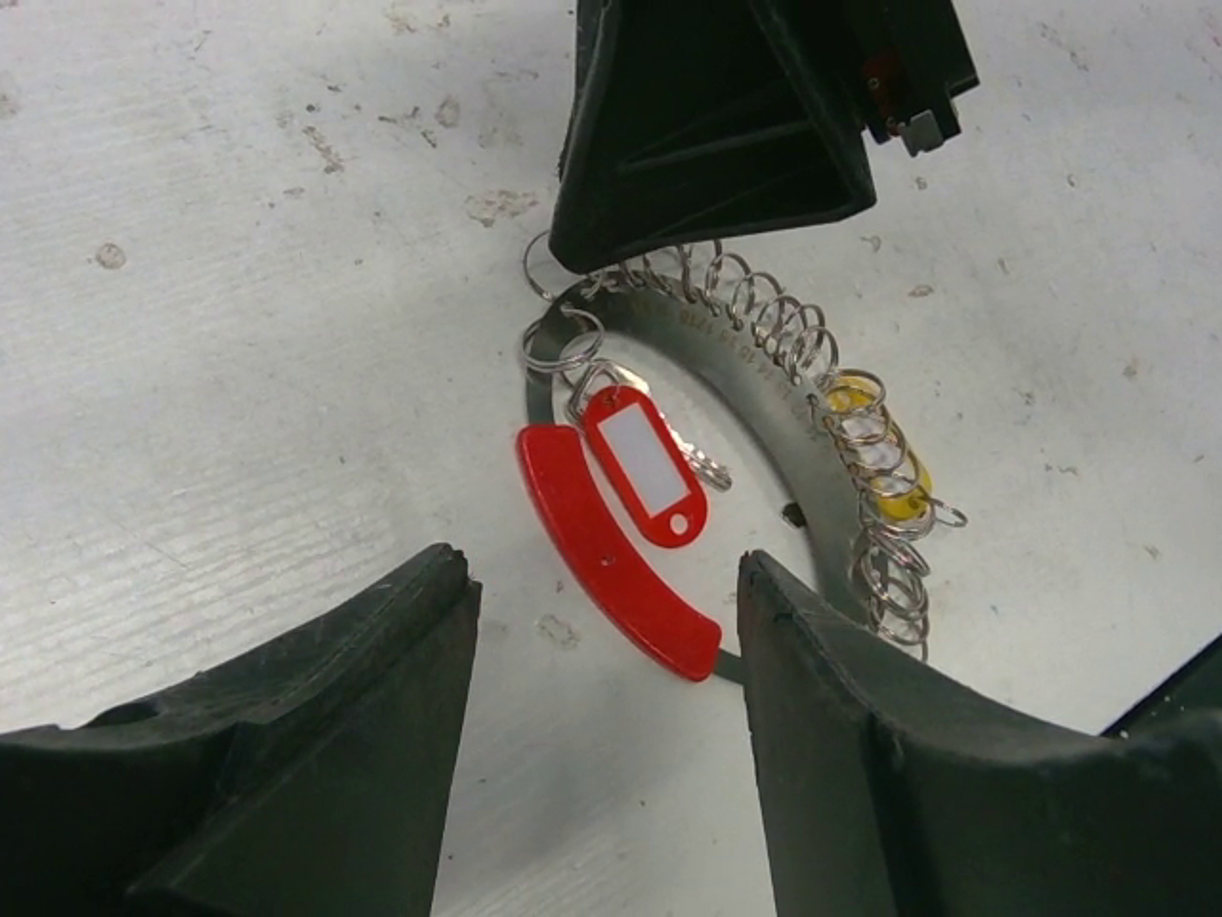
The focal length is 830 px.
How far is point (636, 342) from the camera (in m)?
0.244
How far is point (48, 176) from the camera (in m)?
0.201
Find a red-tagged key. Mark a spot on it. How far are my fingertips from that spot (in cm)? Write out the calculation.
Where the fingertips would meet: at (600, 562), depth ≈ 14.9 cm
Red-tagged key: at (642, 463), depth ≈ 23.4 cm
Forward = object depth - fingertip depth = 23.4 - 14.9 = 8.5 cm
Right of the fingertips ≈ 0.9 cm
Down from the fingertips ≈ -1.8 cm
Distance = √(forward² + right² + down²) = √(8.5² + 0.9² + (-1.8)²) = 8.7 cm
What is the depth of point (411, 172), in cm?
23.4
